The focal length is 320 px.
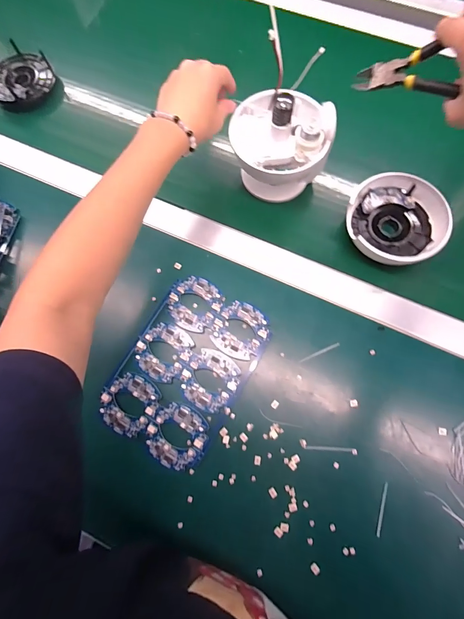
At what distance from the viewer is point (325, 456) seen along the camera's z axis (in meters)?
0.349

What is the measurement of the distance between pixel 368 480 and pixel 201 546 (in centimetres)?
19.1

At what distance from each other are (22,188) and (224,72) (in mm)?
414

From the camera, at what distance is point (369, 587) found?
0.313 metres

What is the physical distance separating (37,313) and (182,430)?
0.201 meters

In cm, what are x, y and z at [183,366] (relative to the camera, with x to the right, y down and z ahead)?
(-5.6, 6.6, 36.8)

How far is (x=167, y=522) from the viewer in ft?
1.112

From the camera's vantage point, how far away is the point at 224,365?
36.8 cm

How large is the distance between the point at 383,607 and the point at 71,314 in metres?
0.400

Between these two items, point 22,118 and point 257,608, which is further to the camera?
point 22,118

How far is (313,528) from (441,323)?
11.40 inches

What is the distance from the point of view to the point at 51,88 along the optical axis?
1.632 ft

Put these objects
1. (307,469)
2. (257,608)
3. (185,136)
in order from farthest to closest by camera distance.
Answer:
(307,469) → (185,136) → (257,608)

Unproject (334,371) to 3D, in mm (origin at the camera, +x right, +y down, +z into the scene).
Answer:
(119, 72, 370)

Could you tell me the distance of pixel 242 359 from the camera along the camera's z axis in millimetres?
372

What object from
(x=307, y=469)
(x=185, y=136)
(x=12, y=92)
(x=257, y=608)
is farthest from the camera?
(x=12, y=92)

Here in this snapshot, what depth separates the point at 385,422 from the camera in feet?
1.162

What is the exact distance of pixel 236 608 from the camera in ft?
0.724

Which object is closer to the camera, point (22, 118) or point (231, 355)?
point (231, 355)

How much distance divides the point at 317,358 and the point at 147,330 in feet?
0.675

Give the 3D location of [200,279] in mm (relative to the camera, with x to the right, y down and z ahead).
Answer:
(-40, -38, 397)

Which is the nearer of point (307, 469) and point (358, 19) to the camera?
point (307, 469)

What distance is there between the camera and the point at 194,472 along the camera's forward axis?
348 millimetres
